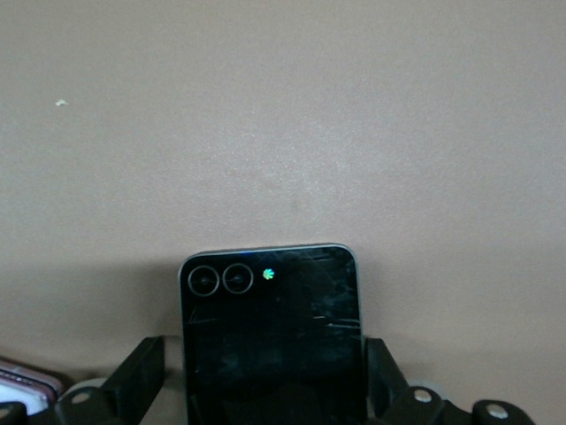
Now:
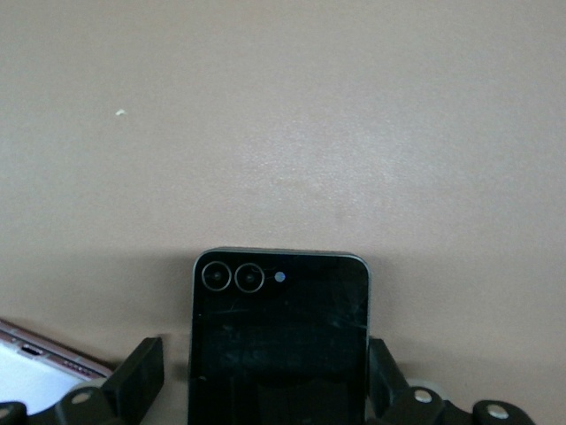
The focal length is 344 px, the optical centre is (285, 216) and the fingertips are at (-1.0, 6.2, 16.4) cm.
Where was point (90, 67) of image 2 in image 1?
[24, 54]
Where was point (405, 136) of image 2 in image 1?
[355, 125]
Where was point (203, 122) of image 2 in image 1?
[152, 113]
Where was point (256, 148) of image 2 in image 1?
[208, 139]
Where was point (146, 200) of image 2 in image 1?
[92, 195]
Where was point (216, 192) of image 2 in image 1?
[168, 184]
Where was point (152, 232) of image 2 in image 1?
[100, 228]
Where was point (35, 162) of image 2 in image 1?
out of view
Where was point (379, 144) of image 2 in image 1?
[331, 133]
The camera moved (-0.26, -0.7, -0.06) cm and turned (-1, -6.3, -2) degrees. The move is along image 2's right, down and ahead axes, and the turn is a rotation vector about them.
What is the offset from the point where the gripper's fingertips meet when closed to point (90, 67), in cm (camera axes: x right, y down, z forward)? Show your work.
Same point in image 1: (24, 54)
Lens distortion: small
Corrected for the turn = (24, 54) rotated by (1, 6.3, 2) degrees = (83, 51)
Disparity in y = 51 - 67 = -16 px
Pixels from centre = 51 - 216 = -165 px
Depth = (focal length * move down - pixels from centre * move ahead) / disparity = (344 * (-0.7) - (-165) * (-0.06)) / (-16) = (-240.8 - 9.9) / (-16) = -250.7 / (-16) = 15.7 cm
Right of the camera = (x - centre x) * depth / focal length = (90 - 285) * 15.7 / 344 = -8.9 cm
Down from the camera = (y - centre y) * depth / focal length = (67 - 216) * 15.7 / 344 = -6.8 cm
From the fingertips = (right, down, depth) - fingertips = (-8.9, -6.8, 15.7) - (-1.0, 6.2, 16.4) = (-7.9, -13.0, -0.7) cm
Would closing now pinch that exact spot? no
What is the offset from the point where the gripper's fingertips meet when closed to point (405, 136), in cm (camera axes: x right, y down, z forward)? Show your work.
Same point in image 1: (355, 125)
Lens distortion: small
Corrected for the turn = (355, 125) rotated by (1, 6.3, 2) degrees = (399, 119)
Disparity in y = 119 - 136 = -17 px
Pixels from centre = 119 - 216 = -97 px
Depth = (focal length * move down - pixels from centre * move ahead) / disparity = (344 * (-0.7) - (-97) * (-0.06)) / (-17) = (-240.8 - 5.82) / (-17) = -246.62 / (-17) = 14.5 cm
Right of the camera = (x - centre x) * depth / focal length = (405 - 285) * 14.5 / 344 = 5.1 cm
Down from the camera = (y - centre y) * depth / focal length = (136 - 216) * 14.5 / 344 = -3.4 cm
From the fingertips = (right, down, depth) - fingertips = (5.1, -3.4, 14.5) - (-1.0, 6.2, 16.4) = (6.1, -9.6, -1.9) cm
Would closing now pinch that exact spot? no
